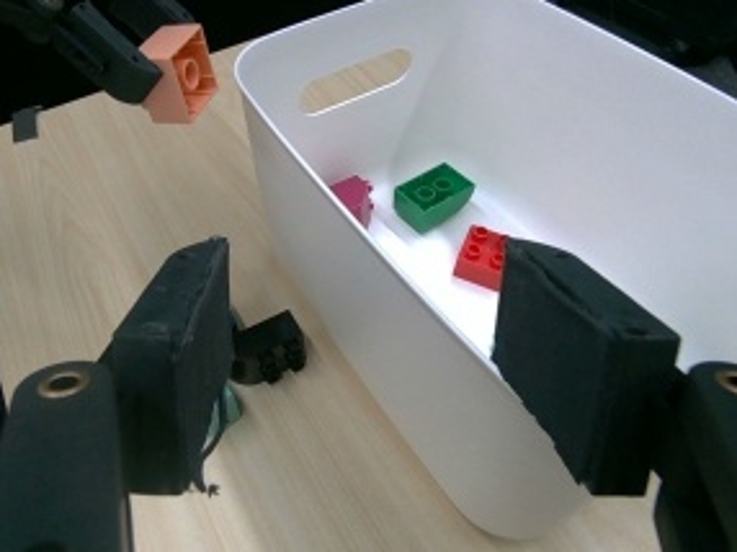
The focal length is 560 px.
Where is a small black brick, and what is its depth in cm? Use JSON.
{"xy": [269, 349], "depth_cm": 30.9}
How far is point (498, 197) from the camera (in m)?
0.402
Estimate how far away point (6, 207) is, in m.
0.435
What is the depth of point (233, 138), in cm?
48.0
